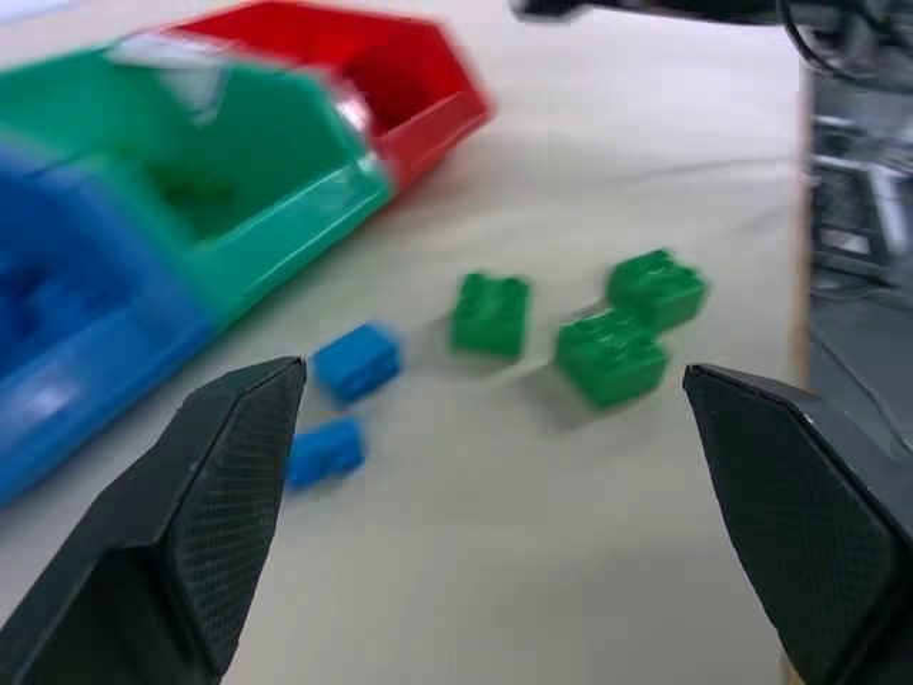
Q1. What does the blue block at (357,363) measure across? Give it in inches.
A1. It's about 1.3 inches across.

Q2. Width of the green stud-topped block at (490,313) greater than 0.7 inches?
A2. Yep.

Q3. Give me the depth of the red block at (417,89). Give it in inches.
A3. 14.3 inches from the camera.

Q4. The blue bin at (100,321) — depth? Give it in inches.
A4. Its depth is about 7.3 inches.

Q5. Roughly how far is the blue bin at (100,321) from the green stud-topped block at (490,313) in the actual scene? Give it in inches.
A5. 5.6 inches

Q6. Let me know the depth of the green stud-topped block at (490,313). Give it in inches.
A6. Approximately 9.3 inches.

